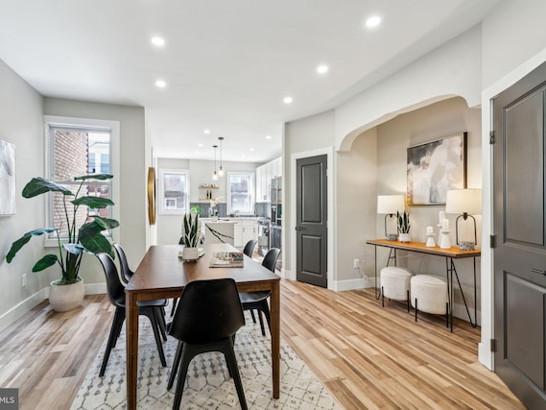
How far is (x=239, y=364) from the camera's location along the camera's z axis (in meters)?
2.22

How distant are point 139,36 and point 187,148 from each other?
468 centimetres

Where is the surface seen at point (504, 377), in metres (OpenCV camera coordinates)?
(1.62, 1.21, 2.06)

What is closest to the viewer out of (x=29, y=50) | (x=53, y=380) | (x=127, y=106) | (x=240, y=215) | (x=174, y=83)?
(x=53, y=380)

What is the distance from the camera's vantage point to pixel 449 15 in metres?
2.23

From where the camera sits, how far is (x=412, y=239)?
393cm

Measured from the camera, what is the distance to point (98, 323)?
295 centimetres

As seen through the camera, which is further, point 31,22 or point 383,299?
point 383,299

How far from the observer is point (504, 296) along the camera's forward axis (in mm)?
2048

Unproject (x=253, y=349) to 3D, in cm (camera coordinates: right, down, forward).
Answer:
(-17, 127, 245)

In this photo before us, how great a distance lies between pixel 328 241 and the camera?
4334mm

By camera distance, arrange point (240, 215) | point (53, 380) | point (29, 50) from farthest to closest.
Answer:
point (240, 215)
point (29, 50)
point (53, 380)

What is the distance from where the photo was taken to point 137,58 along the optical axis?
2673 millimetres

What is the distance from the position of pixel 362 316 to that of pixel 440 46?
2.87m

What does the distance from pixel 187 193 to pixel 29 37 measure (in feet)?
20.3

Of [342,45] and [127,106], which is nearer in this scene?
[342,45]

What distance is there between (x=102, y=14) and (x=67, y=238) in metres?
2.98

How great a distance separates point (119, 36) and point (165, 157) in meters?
6.11

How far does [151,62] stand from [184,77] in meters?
0.42

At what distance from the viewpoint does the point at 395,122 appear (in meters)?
4.18

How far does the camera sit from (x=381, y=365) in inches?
89.1

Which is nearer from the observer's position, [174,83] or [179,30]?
[179,30]

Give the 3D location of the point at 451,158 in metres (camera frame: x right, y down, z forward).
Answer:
(2.07, -0.54, 3.39)
